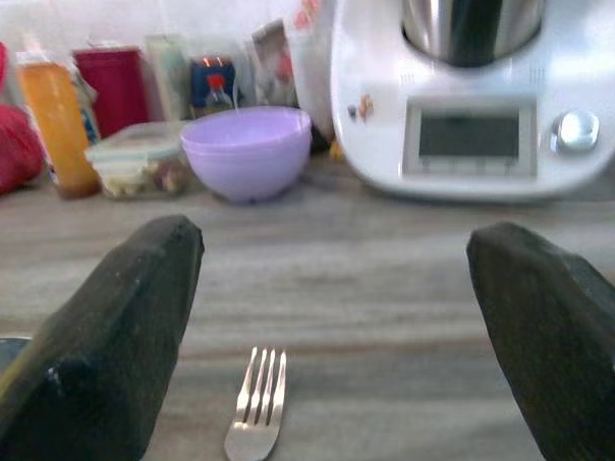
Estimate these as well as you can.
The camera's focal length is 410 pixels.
(1) what is distance of the spot at pixel (504, 363) to the camera
Measure in centimeters. Return JSON.
Solution: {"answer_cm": 8.7}
(2) What's the spatial distance between the spot at pixel (362, 389) and the spot at pixel (393, 37)? Measure in centimeters. Return JSON.
Solution: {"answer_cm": 38.8}
(3) How much distance separates the camera from the spot at pixel (393, 37)? Measure in centimeters. Return JSON.
Solution: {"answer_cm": 45.7}
(4) Is the spot at pixel (362, 389) nearer the camera than the spot at pixel (411, 109), or is it the reverse? Return JSON.
Solution: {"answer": "spot at pixel (362, 389)"}
(5) How far apart, point to point, are the spot at pixel (595, 126) and the spot at pixel (411, 109)? Measure in centimeters. Return JSON.
Solution: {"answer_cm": 16.2}
